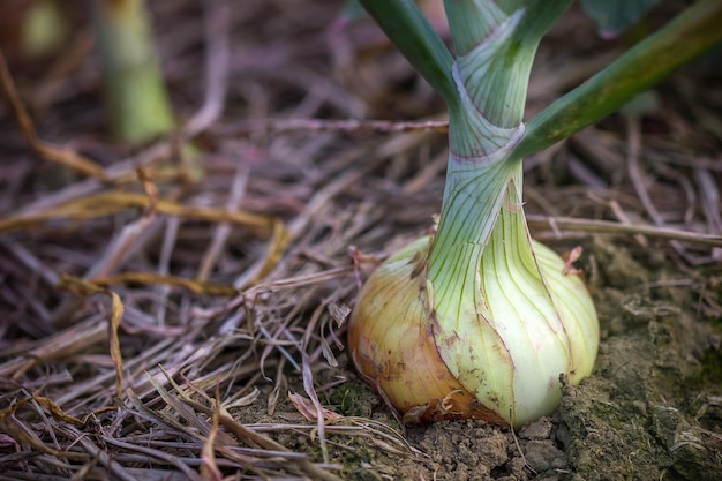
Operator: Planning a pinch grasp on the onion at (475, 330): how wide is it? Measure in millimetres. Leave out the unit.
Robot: 85
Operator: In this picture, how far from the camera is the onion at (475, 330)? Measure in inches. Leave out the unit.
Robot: 13.9
